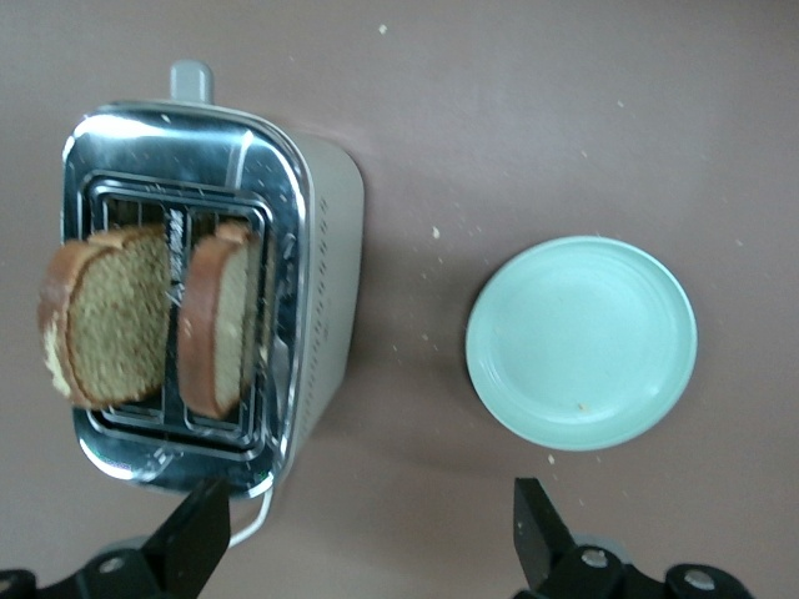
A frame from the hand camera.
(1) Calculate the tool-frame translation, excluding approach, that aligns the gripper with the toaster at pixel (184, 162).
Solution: 11.0 centimeters left / 13.1 centimeters up.
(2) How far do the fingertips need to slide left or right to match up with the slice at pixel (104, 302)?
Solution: 15.6 centimeters left.
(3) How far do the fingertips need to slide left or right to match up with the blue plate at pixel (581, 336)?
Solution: 17.3 centimeters right.
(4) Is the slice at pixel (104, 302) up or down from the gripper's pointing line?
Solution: Up.
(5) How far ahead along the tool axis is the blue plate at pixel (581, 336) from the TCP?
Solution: 28.2 centimeters.
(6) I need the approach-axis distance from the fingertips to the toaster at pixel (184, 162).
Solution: 11.2 centimeters.
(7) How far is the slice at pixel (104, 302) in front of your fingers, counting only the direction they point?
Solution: 10.8 centimeters.
